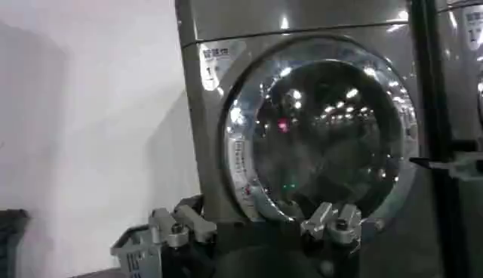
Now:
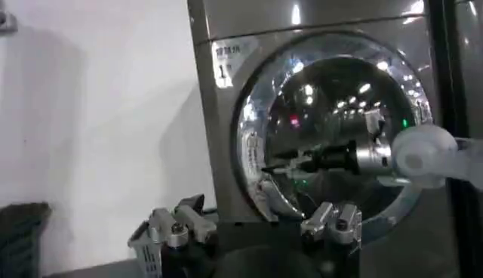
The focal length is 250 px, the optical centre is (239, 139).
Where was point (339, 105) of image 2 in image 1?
[326, 110]
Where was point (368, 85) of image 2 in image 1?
[355, 91]
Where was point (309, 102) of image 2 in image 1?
[297, 106]
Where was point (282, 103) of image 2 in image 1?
[270, 107]
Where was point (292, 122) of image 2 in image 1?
[280, 126]
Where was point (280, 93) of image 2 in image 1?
[268, 96]
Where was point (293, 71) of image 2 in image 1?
[281, 74]
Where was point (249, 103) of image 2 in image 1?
[236, 106]
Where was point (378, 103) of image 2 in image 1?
[365, 109]
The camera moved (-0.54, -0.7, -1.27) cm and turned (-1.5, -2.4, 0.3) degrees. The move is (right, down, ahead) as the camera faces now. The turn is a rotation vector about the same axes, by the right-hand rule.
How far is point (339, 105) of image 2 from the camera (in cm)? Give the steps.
Match in image 1: (326, 110)
Lens distortion: small
Corrected for the turn = (326, 110) rotated by (1.5, 2.4, -0.3) degrees = (338, 102)
Parallax in y = 102 − 105 = -3 px, too small to triangulate
Depth ≈ 65.9 cm
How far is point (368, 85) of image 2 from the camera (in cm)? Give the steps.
Match in image 1: (355, 91)
Lens distortion: small
Corrected for the turn = (355, 91) rotated by (1.5, 2.4, -0.3) degrees = (368, 82)
Parallax in y = 82 − 85 = -3 px, too small to triangulate
Depth ≈ 65.4 cm
